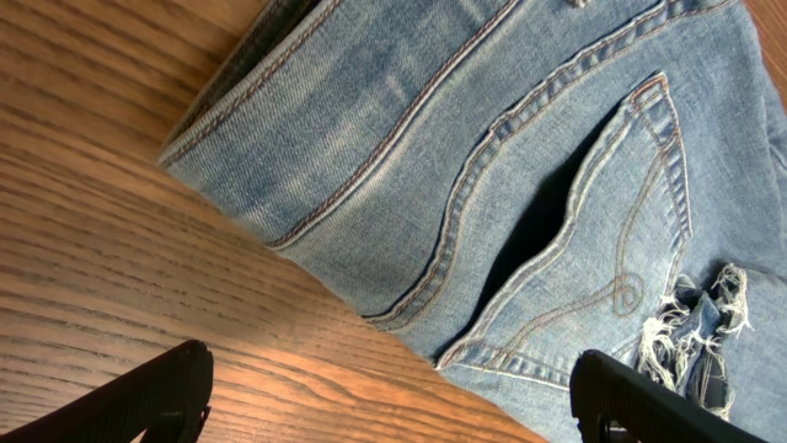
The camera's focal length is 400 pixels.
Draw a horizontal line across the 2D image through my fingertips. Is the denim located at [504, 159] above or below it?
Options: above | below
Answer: above
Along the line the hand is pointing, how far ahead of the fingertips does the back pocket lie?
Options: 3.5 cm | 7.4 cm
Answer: 7.4 cm
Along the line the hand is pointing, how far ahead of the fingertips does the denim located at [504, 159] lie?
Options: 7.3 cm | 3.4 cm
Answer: 7.3 cm
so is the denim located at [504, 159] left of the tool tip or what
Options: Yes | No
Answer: No
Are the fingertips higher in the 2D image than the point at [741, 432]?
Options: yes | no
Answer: yes
